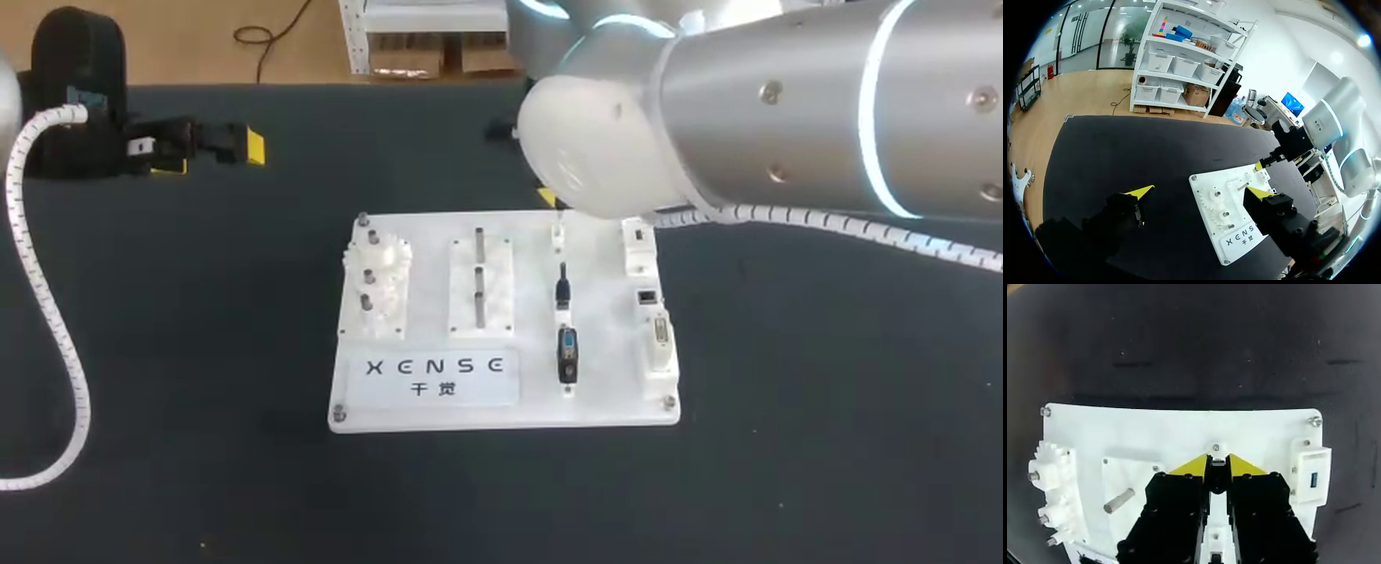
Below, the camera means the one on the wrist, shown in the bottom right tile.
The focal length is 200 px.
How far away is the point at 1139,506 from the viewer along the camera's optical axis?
0.17 m

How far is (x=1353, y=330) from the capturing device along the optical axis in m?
0.14

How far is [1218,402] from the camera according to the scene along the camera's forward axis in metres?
0.17

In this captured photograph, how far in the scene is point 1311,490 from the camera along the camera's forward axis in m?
0.13

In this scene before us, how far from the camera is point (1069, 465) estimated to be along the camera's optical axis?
0.567 feet

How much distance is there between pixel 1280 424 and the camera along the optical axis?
0.15m

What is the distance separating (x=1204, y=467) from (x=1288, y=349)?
0.14m

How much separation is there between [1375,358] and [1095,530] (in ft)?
1.22

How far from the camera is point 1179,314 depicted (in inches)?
6.72

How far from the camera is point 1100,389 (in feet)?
0.60

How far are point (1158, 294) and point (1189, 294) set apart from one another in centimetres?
3.3

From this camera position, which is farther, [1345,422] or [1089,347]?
[1089,347]

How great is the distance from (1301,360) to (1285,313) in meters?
0.05

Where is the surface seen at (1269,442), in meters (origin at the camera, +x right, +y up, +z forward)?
(0.061, -0.017, 0.155)

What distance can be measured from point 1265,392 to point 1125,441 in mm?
132

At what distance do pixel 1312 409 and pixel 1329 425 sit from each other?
2.8 cm

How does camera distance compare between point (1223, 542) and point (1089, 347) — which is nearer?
point (1223, 542)

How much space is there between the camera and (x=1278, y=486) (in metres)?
0.08

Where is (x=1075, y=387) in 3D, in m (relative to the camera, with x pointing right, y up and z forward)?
(-0.132, 0.033, 0.188)

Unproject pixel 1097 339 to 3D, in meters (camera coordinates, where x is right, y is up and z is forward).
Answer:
(-0.110, 0.085, 0.184)
